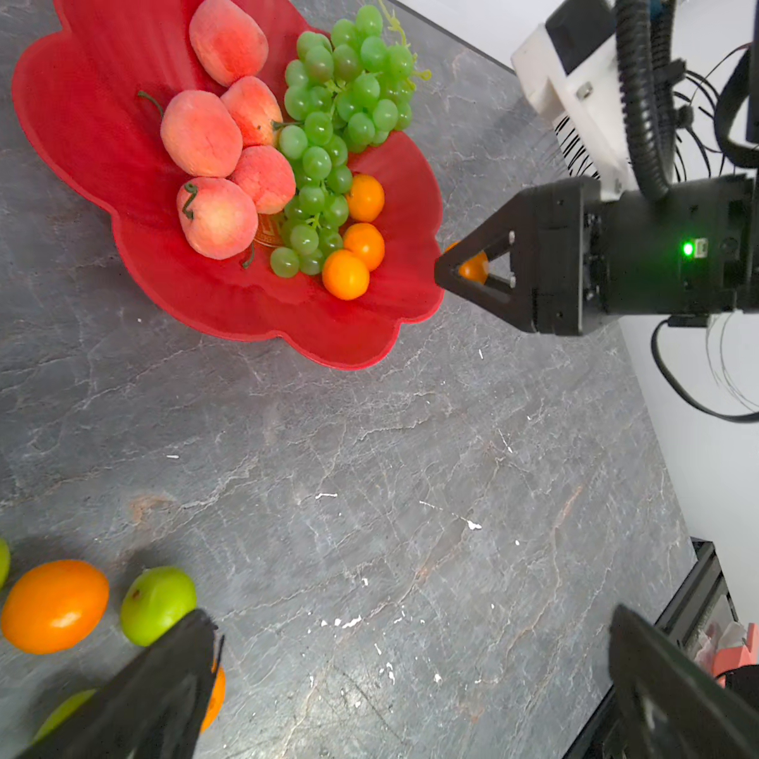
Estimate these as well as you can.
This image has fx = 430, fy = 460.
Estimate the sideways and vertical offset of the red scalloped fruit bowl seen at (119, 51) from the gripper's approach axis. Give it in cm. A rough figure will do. 16 centimeters left, 13 centimeters up
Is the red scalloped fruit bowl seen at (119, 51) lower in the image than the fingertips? no
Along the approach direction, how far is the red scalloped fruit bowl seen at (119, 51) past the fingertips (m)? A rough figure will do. 0.22 meters
